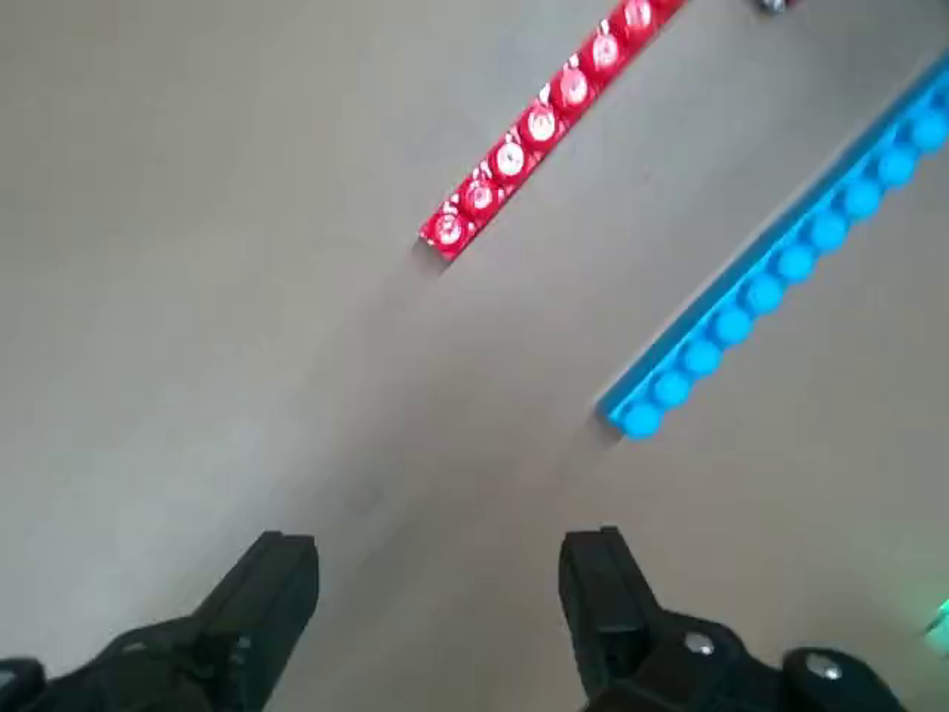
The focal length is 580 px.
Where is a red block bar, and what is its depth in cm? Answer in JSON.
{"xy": [633, 22], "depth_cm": 38.8}
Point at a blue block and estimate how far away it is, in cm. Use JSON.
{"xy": [878, 163], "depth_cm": 40.9}
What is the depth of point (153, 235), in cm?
42.8
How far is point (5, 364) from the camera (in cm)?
44.0
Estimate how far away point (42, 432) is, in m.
0.45
